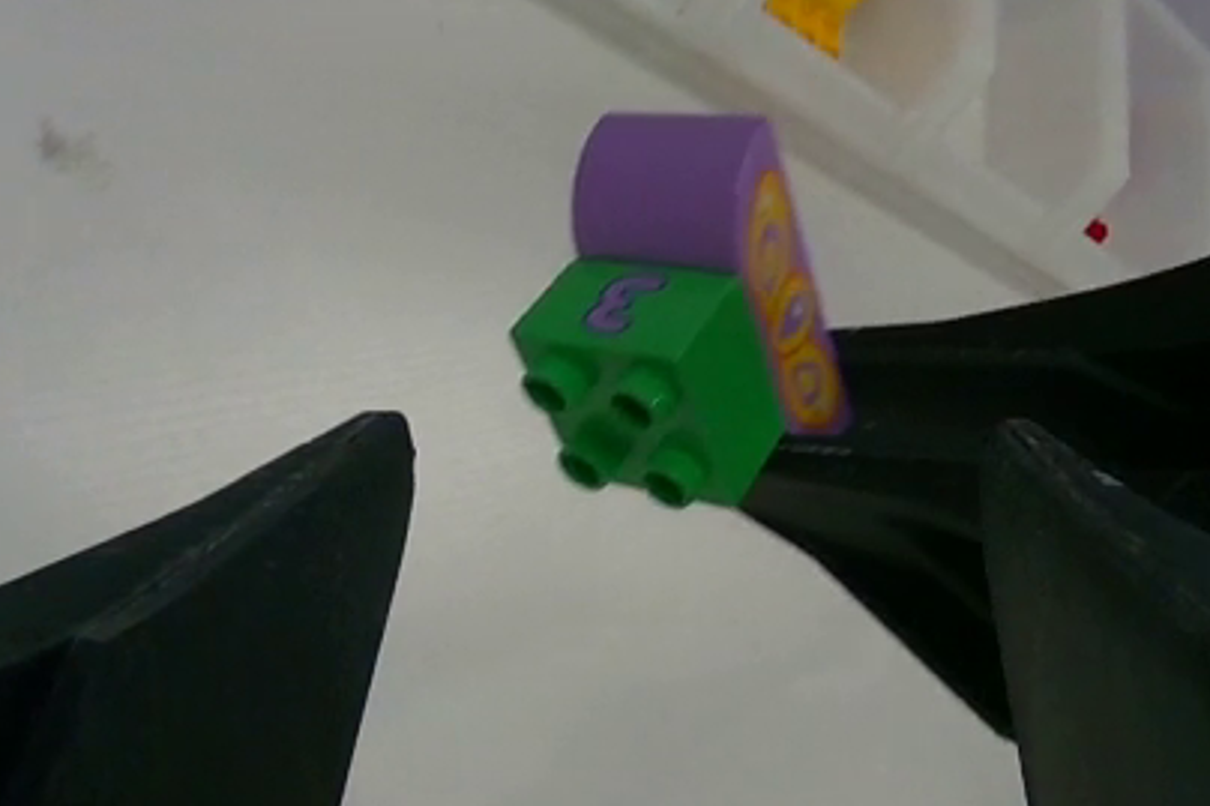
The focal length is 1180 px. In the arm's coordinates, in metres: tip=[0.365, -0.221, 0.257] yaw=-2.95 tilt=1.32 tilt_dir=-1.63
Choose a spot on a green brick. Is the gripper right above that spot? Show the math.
Green brick: at (645, 367)
Spot straight below the gripper: (96, 586)
Offset right in the picture ≈ 0.004 m
Offset up in the picture ≈ 0.014 m
Picture right, in the arm's axes = (cos(yaw), sin(yaw)) = (cos(-2.95), sin(-2.95)) = (-0.982, -0.190)
Picture up, in the arm's axes = (-sin(yaw), cos(yaw)) = (0.190, -0.982)
Move = offset right · picture right + offset up · picture up = 0.004 · (-0.982, -0.190) + 0.014 · (0.190, -0.982) = (-0.001, -0.015) m
New position = tip + move = (0.365, -0.221) + (-0.001, -0.015) = (0.364, -0.236) m
Length of the move = √((-0.001)² + (-0.015)²) = 0.015 m
Lined up (within 0.02 m)? 0.015 < 0.02, so yes
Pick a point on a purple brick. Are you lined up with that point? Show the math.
Purple brick: at (672, 187)
Spot straight below the gripper: (96, 586)
Offset right in the picture ≈ 0.006 m
Offset up in the picture ≈ 0.041 m
Picture right, in the arm's axes = (cos(yaw), sin(yaw)) = (cos(-2.95), sin(-2.95)) = (-0.982, -0.190)
Picture up, in the arm's axes = (-sin(yaw), cos(yaw)) = (0.190, -0.982)
Move = offset right · picture right + offset up · picture up = 0.006 · (-0.982, -0.190) + 0.041 · (0.190, -0.982) = (0.002, -0.041) m
New position = tip + move = (0.365, -0.221) + (0.002, -0.041) = (0.367, -0.262) m
Length of the move = √(0.002² + (-0.041)²) = 0.041 m
Lined up (within 0.02 m)? 0.041 ≥ 0.02, so no
